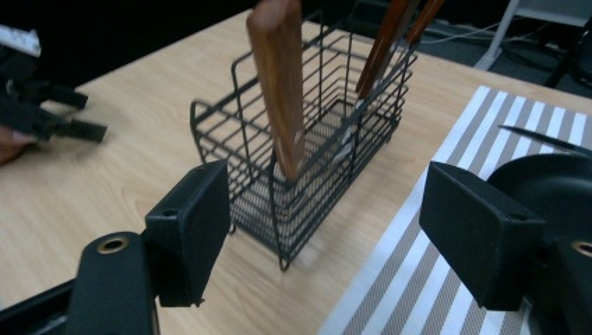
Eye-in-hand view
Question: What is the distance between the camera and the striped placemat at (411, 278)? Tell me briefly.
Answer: Close to 25.0 centimeters.

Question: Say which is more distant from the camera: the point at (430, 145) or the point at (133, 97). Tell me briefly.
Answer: The point at (133, 97) sits farther back.

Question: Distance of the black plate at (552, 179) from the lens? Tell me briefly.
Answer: Close to 29.9 centimeters.

